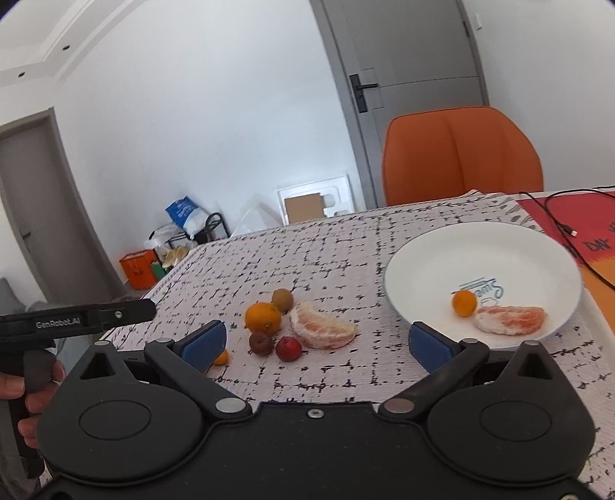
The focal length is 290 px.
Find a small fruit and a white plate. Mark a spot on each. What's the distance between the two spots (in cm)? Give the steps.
Small fruit: pixel (289, 349), depth ≈ 26.2 cm
White plate: pixel (509, 264), depth ≈ 27.3 cm
Difference in the image plane ≈ 25.8 cm
Depth difference = 27.3 − 26.2 = 1.1 cm
Total distance = √(difference in the image plane² + depth difference²) = √(25.8² + 1.1²) = 25.8 cm
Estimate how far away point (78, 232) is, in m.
2.03
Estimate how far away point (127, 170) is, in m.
1.98
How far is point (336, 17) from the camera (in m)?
1.25
